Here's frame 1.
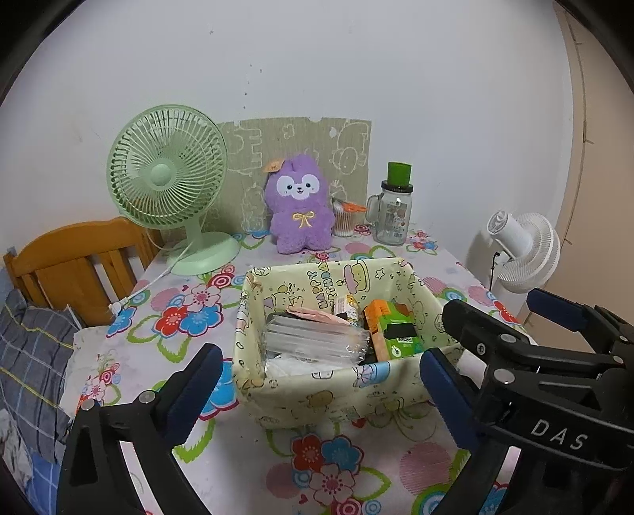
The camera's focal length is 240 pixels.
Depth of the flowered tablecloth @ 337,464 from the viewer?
Approx. 18 centimeters
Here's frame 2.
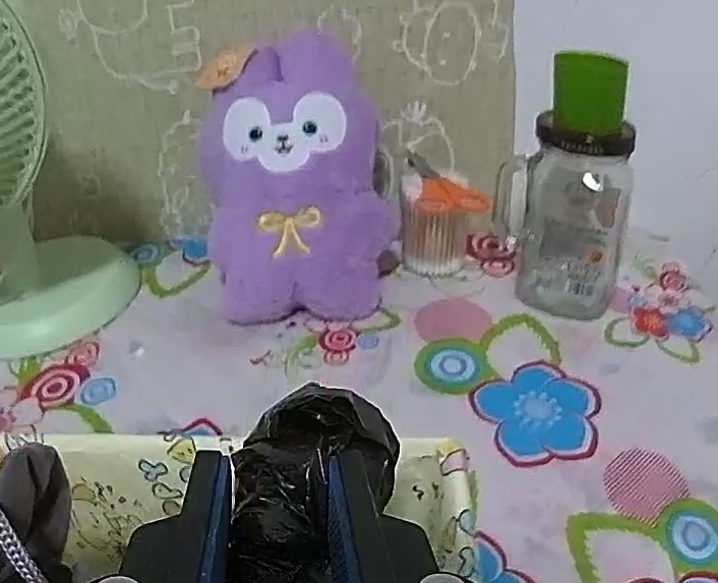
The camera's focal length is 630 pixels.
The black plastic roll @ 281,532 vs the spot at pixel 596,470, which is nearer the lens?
The black plastic roll @ 281,532
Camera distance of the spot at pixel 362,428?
Approx. 13 centimeters
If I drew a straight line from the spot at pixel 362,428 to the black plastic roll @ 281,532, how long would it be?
Approx. 3 centimeters
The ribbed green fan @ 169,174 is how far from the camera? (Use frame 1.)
Approx. 29 centimeters
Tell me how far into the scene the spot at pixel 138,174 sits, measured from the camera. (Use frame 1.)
Approx. 27 centimeters
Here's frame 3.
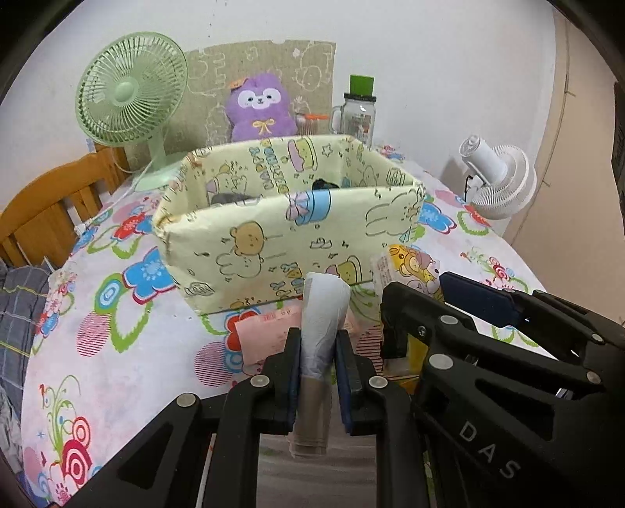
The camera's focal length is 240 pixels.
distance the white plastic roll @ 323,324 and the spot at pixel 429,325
Approx. 5 centimeters
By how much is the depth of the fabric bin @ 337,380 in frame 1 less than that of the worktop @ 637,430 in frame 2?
19 centimeters
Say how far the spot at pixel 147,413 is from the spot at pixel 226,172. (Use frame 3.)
Approx. 25 centimeters
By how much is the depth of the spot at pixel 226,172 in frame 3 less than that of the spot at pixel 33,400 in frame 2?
15 centimeters
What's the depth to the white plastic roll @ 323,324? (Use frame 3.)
Approx. 11 centimeters
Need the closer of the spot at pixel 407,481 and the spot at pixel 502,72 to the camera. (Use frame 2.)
The spot at pixel 407,481
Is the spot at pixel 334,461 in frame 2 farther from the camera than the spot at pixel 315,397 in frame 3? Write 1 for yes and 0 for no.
1
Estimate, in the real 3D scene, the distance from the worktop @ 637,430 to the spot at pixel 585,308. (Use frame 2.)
Approx. 11 centimeters
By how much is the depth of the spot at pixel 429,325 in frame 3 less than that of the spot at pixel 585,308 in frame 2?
35 centimeters
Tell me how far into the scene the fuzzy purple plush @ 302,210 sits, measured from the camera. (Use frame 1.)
Approx. 48 centimeters
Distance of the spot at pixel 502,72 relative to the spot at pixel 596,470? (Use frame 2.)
Approx. 33 centimeters
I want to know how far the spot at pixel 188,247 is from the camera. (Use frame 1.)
Approx. 44 centimeters
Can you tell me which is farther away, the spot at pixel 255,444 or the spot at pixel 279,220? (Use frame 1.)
The spot at pixel 279,220
